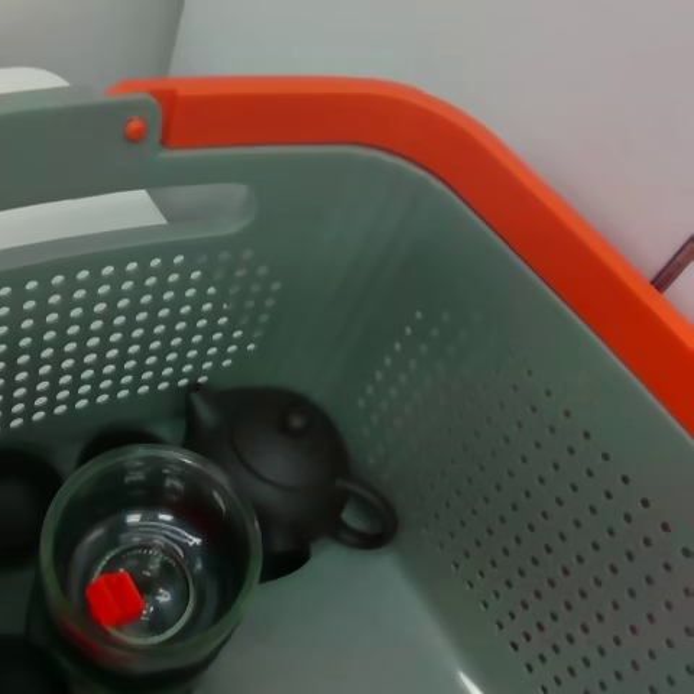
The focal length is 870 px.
Question: Which horizontal direction in the frame leads the black teapot to the storage bin located at column 396, row 275?
Answer: Right

Question: left or right: which way does the black teapot go to reach the small red block located at column 117, row 603?
Answer: Left

Question: In this photo, would you say the storage bin located at column 396, row 275 is down or up from the black teapot?
Answer: Up

Question: Would the small red block located at column 117, row 603 be narrow enough for fingers opened to 1.5 inches?
Answer: Yes

